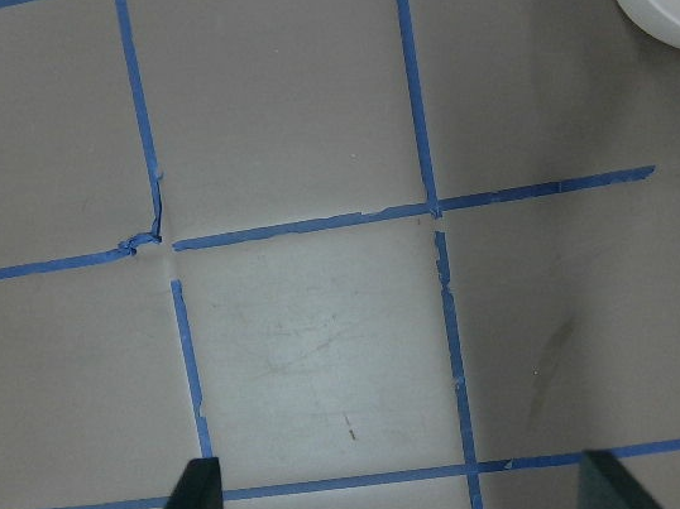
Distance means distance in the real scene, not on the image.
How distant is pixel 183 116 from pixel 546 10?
0.319m

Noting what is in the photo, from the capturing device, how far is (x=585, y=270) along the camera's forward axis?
0.497 m

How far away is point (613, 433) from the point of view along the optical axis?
1.667 ft

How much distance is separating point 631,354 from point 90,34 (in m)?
0.547

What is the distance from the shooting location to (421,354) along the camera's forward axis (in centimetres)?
51.9

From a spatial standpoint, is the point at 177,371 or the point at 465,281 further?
the point at 177,371

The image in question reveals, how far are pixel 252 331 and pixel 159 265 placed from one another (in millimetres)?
103

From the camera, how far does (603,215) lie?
49.0 centimetres

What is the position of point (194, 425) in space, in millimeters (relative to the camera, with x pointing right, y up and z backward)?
(-136, -159, -548)

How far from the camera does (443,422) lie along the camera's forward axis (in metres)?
0.523

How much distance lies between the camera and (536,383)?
0.511m

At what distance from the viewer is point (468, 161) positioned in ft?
1.631

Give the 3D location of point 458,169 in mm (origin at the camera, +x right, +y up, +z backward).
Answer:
(101, 72, -499)

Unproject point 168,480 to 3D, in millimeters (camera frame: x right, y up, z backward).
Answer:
(-162, -214, -557)

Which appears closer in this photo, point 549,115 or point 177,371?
point 549,115

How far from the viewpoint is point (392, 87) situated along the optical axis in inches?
19.57

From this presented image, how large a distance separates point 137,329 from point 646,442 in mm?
466

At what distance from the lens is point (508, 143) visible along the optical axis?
19.37 inches

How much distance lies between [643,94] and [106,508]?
61.3cm

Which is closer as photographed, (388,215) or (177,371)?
(388,215)

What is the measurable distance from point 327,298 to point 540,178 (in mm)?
210
